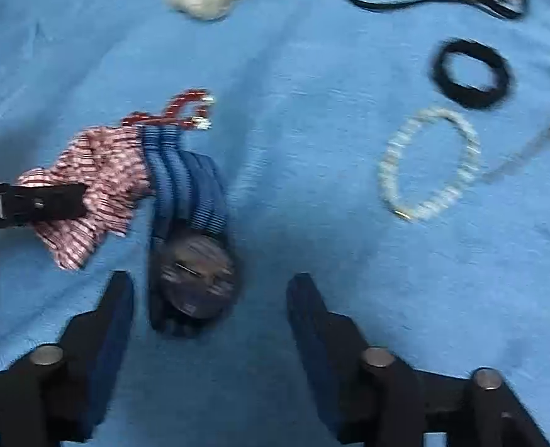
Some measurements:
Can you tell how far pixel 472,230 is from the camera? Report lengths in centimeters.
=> I'd estimate 16.2 centimeters.
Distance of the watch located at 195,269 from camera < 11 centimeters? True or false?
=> false
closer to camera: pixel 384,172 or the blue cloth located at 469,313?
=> The blue cloth located at 469,313 sits closer.
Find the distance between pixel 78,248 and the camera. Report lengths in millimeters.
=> Roughly 184 millimeters.
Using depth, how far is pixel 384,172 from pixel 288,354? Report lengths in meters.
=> About 0.096 meters, straight-line.
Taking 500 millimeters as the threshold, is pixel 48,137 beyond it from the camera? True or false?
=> false
